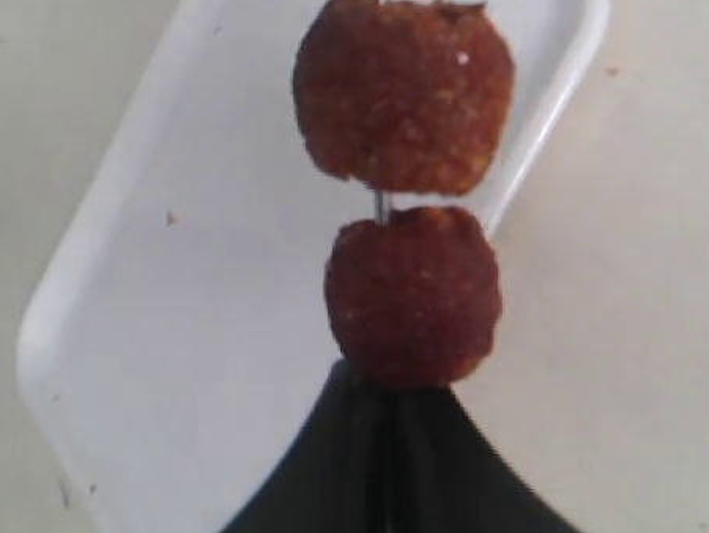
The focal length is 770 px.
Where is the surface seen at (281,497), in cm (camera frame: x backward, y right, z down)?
(-8.2, -0.7, 2.3)

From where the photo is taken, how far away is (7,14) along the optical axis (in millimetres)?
452

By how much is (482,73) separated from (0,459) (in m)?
0.345

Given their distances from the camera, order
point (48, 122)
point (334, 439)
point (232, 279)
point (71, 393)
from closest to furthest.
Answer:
1. point (334, 439)
2. point (232, 279)
3. point (71, 393)
4. point (48, 122)

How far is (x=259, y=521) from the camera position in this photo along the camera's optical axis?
7.8 centimetres

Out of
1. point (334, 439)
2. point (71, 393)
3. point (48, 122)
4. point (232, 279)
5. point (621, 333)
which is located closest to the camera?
point (334, 439)

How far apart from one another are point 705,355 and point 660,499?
3.4 cm

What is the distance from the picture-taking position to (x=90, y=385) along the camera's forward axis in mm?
329

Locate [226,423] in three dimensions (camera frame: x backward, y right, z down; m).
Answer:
(-0.274, -0.044, 0.053)

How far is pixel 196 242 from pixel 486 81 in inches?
8.77

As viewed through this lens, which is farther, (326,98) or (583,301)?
(583,301)

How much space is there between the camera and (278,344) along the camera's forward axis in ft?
0.867

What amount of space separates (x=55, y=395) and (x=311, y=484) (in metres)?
0.286

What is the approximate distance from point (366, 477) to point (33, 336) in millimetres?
303

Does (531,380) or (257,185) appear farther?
(257,185)

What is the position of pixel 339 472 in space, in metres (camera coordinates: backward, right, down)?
(-0.086, -0.002, 0.022)

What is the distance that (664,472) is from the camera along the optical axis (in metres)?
0.182

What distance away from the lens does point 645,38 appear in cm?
20.0

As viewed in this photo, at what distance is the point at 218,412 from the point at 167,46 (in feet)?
0.515

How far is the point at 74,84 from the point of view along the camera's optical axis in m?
0.388

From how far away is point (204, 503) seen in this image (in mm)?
275

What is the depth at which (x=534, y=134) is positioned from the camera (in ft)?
0.674

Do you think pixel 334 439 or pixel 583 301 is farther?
pixel 583 301
